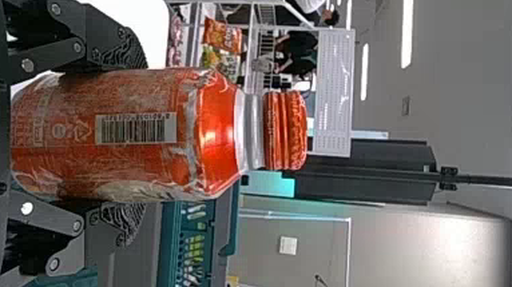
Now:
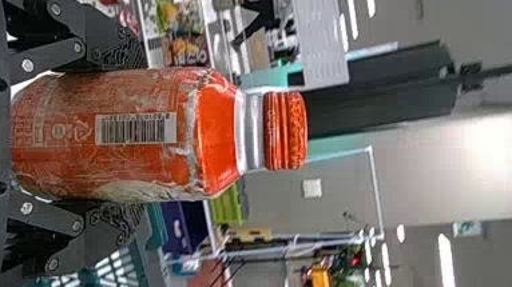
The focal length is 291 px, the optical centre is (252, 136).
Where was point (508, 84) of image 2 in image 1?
[473, 191]
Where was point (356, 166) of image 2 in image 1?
[333, 234]
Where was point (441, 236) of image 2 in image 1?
out of view
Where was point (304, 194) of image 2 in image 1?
[279, 249]
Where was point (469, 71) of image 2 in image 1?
[448, 173]
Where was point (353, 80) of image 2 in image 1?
[352, 156]
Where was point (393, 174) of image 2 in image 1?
[365, 249]
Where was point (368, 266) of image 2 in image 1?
out of view
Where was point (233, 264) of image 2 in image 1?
out of view
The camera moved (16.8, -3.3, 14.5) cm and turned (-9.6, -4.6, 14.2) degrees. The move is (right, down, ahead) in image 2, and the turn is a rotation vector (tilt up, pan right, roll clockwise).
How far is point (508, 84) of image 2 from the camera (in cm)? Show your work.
Match in image 1: (473, 191)
Lens distortion: small
With the camera's turn undone = (473, 191) rotated by (9.6, 4.6, -14.2) degrees = (513, 82)
Parallax in x = 513 - 508 = 5 px, too small to triangulate
Estimated depth ≈ 214.3 cm
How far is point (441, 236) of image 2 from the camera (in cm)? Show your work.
Match in image 1: out of view, so can't triangulate
Estimated depth ≈ 351.5 cm
